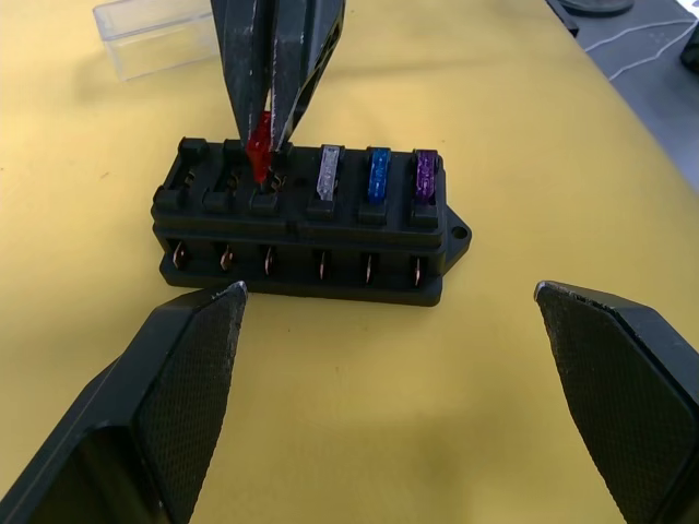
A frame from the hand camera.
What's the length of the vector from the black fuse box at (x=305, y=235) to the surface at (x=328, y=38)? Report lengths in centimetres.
Around 5.6 cm, point to point.
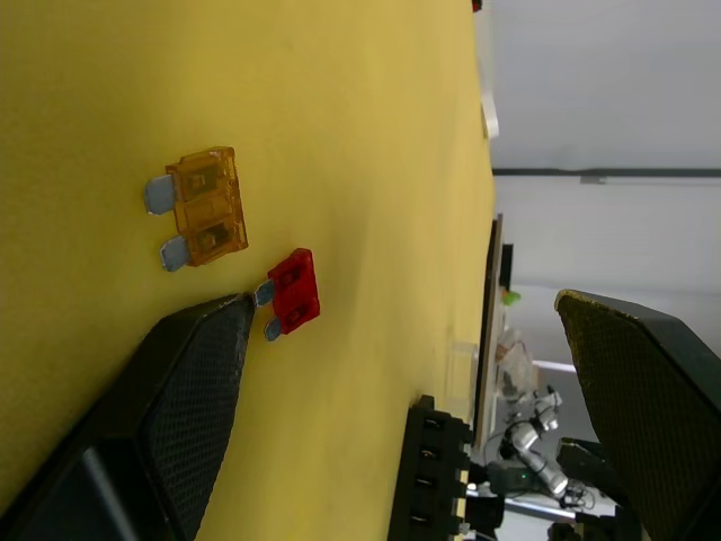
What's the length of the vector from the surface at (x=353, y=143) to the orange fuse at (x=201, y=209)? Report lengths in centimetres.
Around 8.3 cm, point to point.
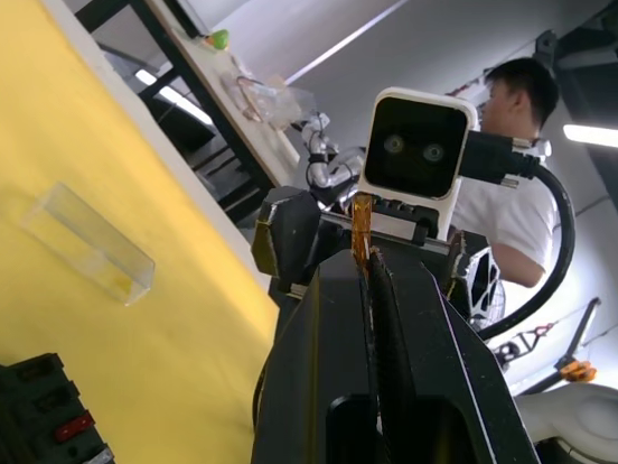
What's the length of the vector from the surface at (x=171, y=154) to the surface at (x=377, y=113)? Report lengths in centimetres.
Around 48.5 cm, point to point.
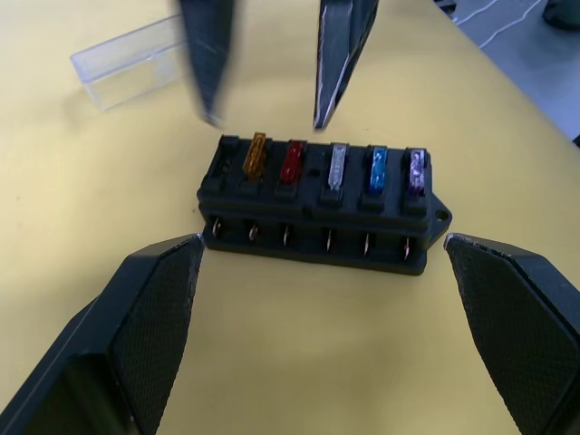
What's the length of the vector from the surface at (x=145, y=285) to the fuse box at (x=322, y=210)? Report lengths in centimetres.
Around 8.2 cm, point to point.
